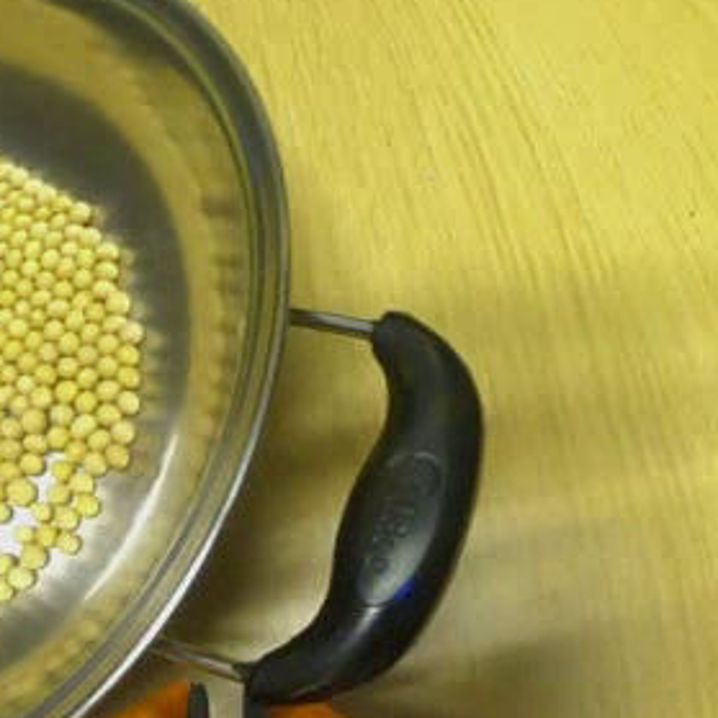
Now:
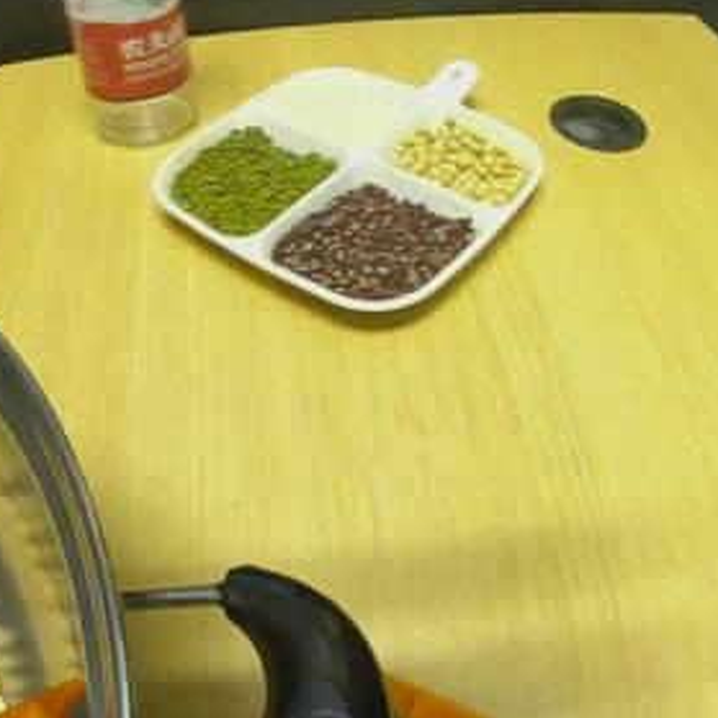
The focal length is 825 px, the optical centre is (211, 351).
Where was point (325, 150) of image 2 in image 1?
out of view
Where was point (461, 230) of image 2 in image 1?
out of view
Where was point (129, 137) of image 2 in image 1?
out of view
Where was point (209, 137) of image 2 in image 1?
out of view
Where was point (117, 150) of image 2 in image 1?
out of view
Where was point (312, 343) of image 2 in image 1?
out of view
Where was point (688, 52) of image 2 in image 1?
out of view
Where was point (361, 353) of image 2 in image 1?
out of view
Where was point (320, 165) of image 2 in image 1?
out of view
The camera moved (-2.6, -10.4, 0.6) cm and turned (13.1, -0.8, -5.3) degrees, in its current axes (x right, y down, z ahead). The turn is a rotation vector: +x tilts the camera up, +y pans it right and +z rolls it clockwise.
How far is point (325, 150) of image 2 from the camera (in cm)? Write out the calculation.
Same point in image 1: out of view, so can't triangulate
Estimated depth ≈ 39.7 cm
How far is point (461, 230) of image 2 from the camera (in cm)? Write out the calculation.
Same point in image 1: out of view, so can't triangulate
Estimated depth ≈ 34.5 cm
